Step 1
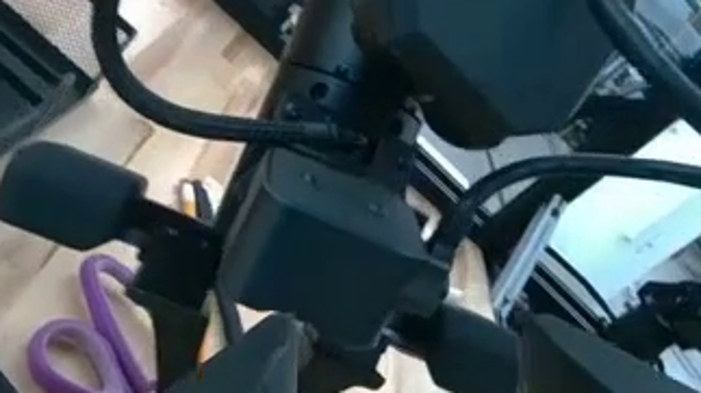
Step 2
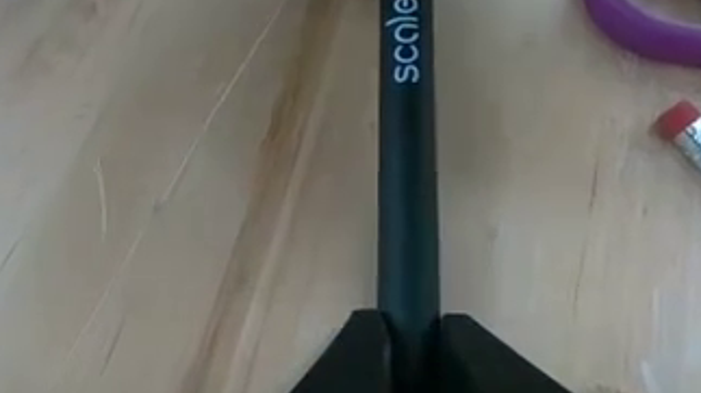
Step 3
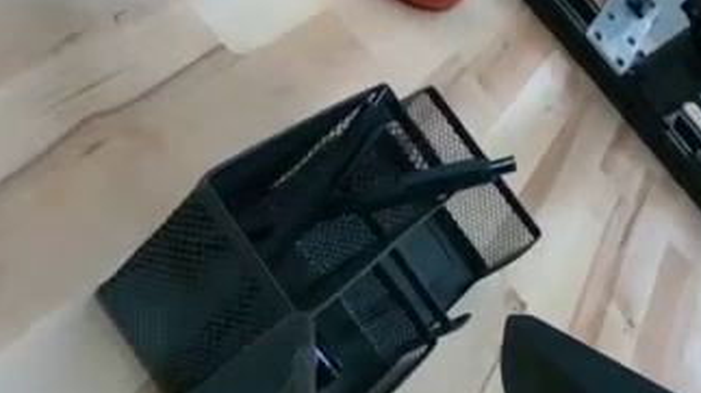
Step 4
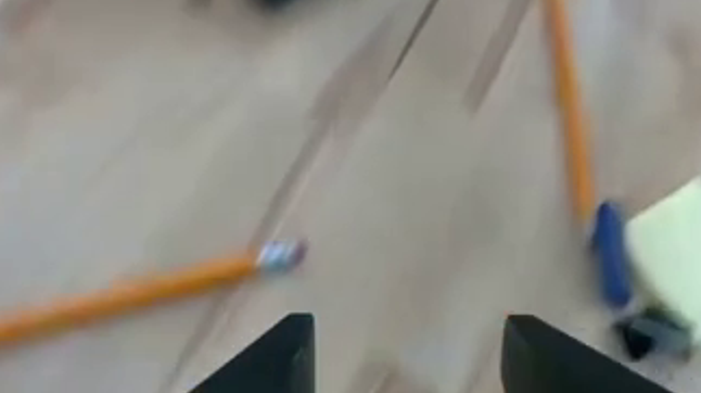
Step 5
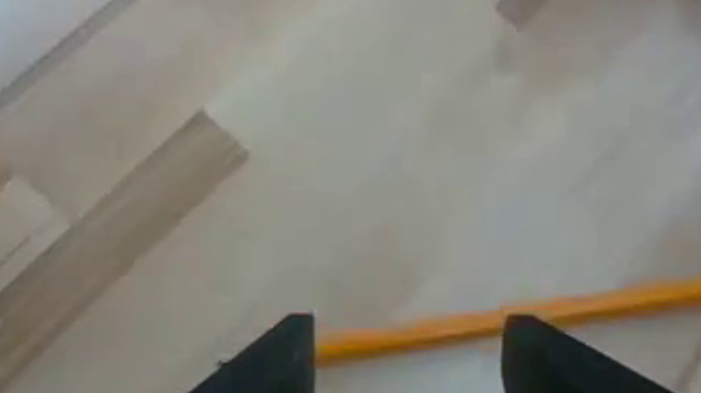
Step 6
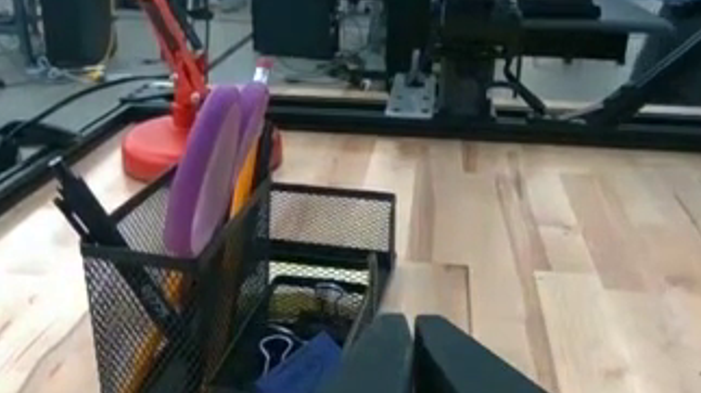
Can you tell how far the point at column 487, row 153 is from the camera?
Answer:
Around 676 mm.
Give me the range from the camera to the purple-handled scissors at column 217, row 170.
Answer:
The purple-handled scissors at column 217, row 170 sit about 259 mm away.
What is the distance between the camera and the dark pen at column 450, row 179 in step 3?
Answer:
277 mm.
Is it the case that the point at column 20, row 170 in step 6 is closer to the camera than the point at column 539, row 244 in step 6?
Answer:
no
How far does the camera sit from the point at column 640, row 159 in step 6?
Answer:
About 679 mm.
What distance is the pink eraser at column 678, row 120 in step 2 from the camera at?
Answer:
Roughly 138 mm from the viewpoint.
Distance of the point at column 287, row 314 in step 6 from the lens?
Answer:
That's 364 mm.
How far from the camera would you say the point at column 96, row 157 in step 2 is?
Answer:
It's about 115 mm away.
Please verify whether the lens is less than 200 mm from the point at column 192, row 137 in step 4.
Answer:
no
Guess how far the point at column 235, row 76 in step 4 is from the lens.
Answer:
Estimated at 279 mm.
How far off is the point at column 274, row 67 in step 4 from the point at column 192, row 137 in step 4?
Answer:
Roughly 51 mm in a straight line.
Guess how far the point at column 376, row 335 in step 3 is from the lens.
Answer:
It's 345 mm away.
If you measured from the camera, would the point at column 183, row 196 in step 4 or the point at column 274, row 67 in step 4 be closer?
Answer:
It's the point at column 183, row 196 in step 4.
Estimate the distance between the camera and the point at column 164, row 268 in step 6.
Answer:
Approximately 271 mm.
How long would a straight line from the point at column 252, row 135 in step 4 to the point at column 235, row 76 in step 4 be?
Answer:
Roughly 25 mm.
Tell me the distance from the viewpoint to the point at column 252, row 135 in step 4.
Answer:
The camera is 274 mm from the point at column 252, row 135 in step 4.
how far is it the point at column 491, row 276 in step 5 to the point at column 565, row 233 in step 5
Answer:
Roughly 29 mm.
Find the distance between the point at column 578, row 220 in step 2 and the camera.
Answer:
About 129 mm.
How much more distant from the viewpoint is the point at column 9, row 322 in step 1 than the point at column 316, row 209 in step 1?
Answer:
102 mm farther.
